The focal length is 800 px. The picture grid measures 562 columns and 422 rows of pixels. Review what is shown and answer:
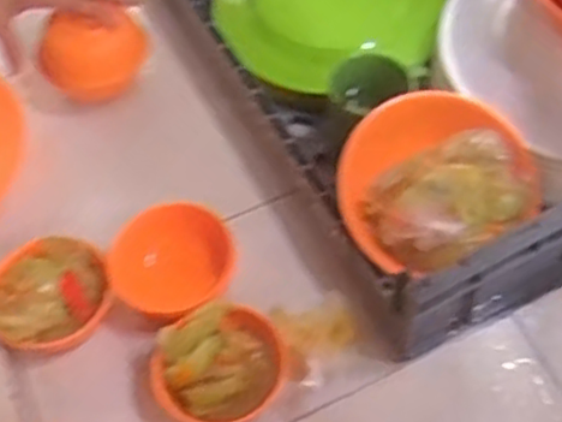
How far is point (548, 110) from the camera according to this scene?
732 millimetres

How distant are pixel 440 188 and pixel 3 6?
461mm

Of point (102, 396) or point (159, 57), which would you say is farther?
point (159, 57)

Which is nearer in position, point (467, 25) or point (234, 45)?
point (467, 25)

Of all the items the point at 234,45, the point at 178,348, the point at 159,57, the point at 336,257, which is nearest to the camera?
the point at 178,348

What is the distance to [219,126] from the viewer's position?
88.8 cm

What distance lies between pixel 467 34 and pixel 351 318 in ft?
0.939

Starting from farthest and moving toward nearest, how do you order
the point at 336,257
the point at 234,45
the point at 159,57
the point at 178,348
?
the point at 159,57 > the point at 234,45 > the point at 336,257 > the point at 178,348

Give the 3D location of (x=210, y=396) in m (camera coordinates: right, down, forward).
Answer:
(-0.056, 0.151, 0.656)

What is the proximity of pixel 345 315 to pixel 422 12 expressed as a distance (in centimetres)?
41.3

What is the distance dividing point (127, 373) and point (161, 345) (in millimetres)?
69

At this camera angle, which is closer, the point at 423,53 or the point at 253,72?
the point at 253,72

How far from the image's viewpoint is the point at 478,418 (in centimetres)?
65.4

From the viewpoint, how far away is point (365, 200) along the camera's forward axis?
27.72 inches

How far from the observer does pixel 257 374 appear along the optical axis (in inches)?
26.20

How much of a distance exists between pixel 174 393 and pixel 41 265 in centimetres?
16.7

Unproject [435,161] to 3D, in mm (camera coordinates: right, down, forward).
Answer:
(140, -45, 719)

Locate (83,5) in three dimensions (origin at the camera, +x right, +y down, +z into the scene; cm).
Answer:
(-19.5, -20.4, 84.6)

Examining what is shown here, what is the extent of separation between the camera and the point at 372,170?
0.718 metres

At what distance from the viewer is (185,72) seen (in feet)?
3.023

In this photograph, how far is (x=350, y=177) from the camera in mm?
714

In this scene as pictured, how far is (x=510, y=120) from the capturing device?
75.5 centimetres

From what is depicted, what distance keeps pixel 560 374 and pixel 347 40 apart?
0.492 meters
